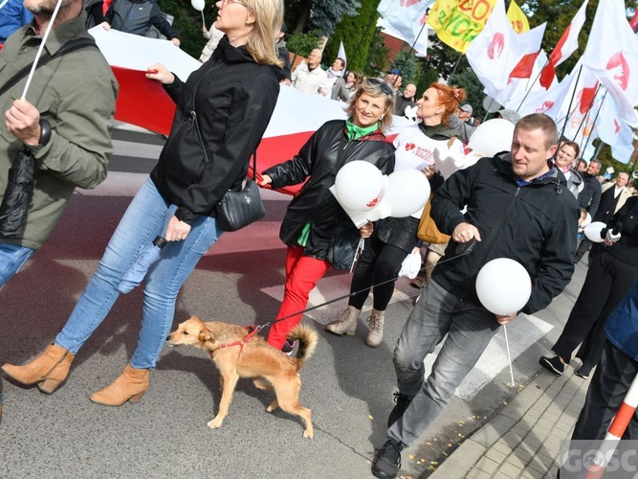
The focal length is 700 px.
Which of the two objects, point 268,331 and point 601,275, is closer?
point 268,331

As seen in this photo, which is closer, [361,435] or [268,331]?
[361,435]

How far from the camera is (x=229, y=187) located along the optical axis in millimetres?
3554

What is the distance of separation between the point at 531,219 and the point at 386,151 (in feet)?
4.67

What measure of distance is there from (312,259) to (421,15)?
9.93m

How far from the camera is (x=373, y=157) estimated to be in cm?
494

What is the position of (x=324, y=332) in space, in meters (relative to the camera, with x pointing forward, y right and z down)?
(6.18, 0.05, 0.83)

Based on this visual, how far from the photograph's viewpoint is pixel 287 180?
499 centimetres

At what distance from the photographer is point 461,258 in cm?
407

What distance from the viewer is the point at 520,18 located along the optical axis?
1580 centimetres

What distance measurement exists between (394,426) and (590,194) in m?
8.45

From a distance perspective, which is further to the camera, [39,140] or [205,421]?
[205,421]

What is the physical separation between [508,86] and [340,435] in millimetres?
11101

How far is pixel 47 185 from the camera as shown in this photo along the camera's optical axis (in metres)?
3.06

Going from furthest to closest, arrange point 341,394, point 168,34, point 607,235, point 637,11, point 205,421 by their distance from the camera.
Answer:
point 637,11 > point 168,34 > point 607,235 > point 341,394 > point 205,421

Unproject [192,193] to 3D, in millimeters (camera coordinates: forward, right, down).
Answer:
(3442, -623, -224)

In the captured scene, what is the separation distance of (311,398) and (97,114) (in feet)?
8.81

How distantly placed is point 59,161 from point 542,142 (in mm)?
2490

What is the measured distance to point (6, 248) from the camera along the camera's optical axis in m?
2.97

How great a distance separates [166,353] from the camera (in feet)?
15.7

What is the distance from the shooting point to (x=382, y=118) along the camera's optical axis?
4.90 m

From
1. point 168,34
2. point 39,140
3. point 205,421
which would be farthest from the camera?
point 168,34

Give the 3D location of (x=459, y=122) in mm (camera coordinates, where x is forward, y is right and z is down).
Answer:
(6628, 1338, -1115)
